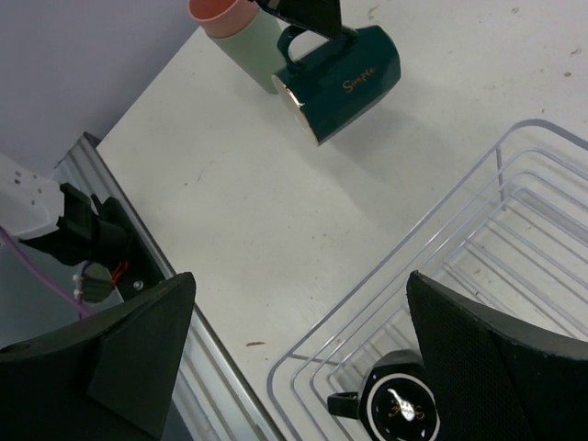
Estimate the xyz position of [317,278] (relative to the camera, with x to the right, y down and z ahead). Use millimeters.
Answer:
(19, 62, 429)

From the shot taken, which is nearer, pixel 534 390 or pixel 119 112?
pixel 534 390

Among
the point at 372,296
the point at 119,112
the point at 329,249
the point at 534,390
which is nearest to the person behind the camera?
the point at 534,390

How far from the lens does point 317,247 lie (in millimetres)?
441

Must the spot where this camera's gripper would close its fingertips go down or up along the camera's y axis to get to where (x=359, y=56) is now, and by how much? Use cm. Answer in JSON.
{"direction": "up", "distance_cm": 16.9}

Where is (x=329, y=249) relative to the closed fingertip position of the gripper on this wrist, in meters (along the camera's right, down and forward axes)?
(0.035, 0.010, 0.284)

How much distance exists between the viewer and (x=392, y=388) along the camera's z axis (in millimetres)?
239

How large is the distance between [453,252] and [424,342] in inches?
10.81

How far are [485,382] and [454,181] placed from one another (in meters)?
0.346

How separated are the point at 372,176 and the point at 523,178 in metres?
0.159

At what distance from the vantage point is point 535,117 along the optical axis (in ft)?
1.246

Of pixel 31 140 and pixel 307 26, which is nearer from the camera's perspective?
pixel 307 26

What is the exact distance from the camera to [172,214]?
556mm

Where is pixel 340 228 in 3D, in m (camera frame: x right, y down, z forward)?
(0.047, 0.002, 0.436)

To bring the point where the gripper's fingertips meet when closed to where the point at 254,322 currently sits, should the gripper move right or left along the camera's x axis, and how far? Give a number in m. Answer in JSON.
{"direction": "left", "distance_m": 0.057}

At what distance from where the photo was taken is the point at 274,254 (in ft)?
1.518

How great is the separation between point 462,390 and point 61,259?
1.778 feet

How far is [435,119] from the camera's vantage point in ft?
1.395

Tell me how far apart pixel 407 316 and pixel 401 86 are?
11.17 inches

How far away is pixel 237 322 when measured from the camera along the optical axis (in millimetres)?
455

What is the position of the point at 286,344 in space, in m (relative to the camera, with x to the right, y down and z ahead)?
(-0.018, 0.138, 0.420)

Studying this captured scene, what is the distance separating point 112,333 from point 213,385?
15.53 inches

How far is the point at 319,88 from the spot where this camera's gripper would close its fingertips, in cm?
22.2

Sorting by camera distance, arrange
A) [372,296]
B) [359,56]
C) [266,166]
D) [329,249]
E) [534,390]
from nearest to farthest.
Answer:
[534,390], [359,56], [372,296], [329,249], [266,166]

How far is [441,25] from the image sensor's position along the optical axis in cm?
45.9

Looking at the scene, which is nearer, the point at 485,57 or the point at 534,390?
the point at 534,390

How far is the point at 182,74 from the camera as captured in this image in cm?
65.0
